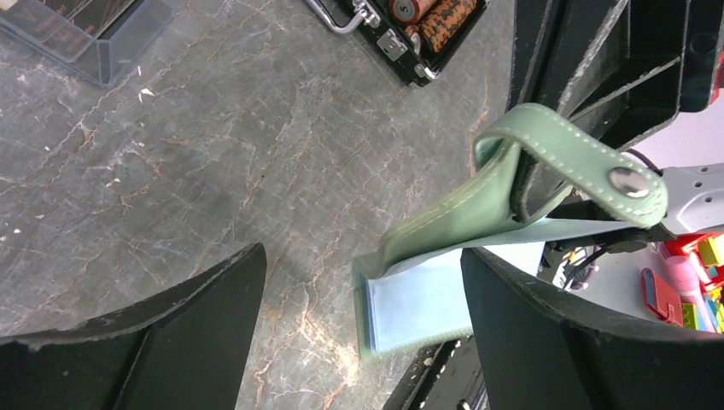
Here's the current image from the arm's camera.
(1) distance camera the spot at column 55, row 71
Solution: 0.250 meters
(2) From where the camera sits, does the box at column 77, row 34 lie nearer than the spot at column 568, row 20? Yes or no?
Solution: No
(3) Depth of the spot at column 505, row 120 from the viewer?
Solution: 0.104 meters
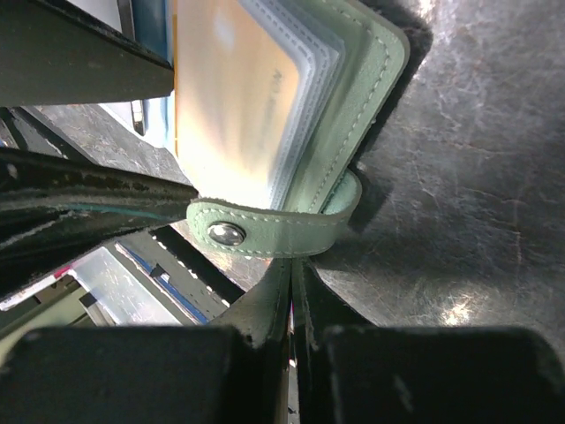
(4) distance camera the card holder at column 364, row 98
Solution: 0.084 meters
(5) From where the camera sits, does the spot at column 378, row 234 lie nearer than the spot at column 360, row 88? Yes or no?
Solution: No
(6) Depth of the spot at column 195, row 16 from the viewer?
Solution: 0.099 meters
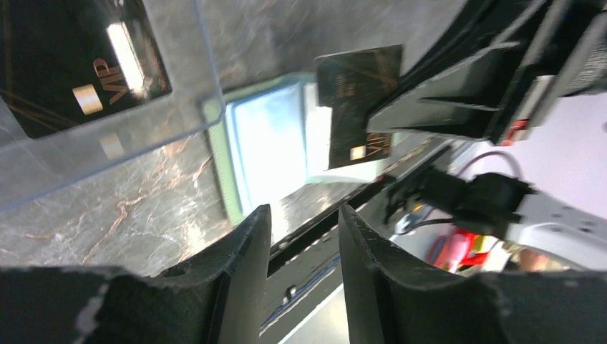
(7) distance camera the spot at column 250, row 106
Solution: 0.224 meters
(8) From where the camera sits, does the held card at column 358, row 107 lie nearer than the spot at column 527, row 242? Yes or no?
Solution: Yes
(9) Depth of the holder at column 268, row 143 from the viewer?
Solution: 0.250 meters
